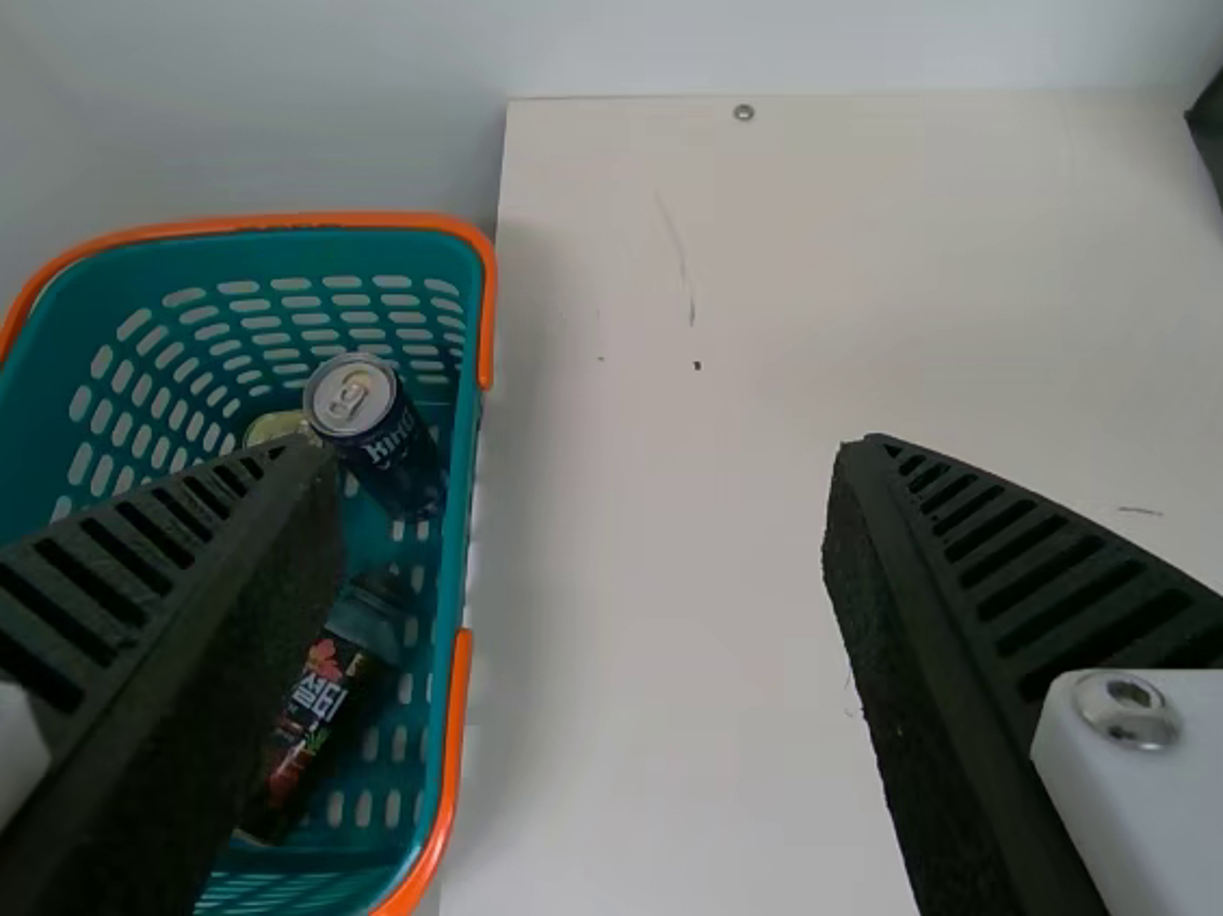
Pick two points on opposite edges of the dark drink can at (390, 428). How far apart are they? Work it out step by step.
Real size ≈ 5.2 cm
Opposite edges: (349, 466), (413, 408)
Size in the image = sqrt((413 - 349)^2 + (466 - 408)^2) = 86 px
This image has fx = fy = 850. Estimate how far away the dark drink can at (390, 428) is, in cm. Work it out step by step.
Distance = focal length * real size / size in the image = 850 * 5.2 / 86 = 51.4 cm
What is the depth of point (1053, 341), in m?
0.505
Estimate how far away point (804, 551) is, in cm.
45.1
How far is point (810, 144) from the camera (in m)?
0.583
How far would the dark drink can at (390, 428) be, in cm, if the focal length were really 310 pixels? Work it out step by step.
Distance = focal length * real size / size in the image = 310 * 5.2 / 86 = 18.7 cm
